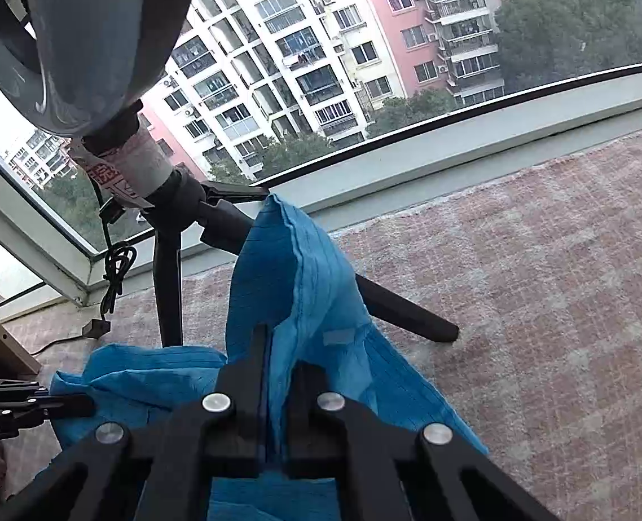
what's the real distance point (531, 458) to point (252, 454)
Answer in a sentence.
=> It comes to 171 mm.
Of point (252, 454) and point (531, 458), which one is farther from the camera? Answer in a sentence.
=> Point (531, 458) is the more distant one.
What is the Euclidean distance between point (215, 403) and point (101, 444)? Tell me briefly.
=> Around 29 mm, point to point.
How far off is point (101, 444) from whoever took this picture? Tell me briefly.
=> About 56 mm.
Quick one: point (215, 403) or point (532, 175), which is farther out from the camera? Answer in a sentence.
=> It would be point (532, 175).
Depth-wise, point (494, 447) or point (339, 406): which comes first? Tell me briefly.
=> Going with point (339, 406).
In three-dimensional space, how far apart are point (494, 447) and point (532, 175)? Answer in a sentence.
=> I'd say 214 mm.
